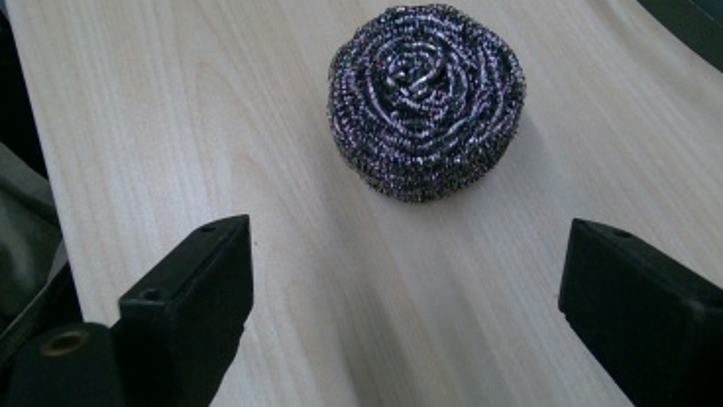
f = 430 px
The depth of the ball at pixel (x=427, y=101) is 11.8 cm.
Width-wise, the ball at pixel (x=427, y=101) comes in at 5.6 cm.
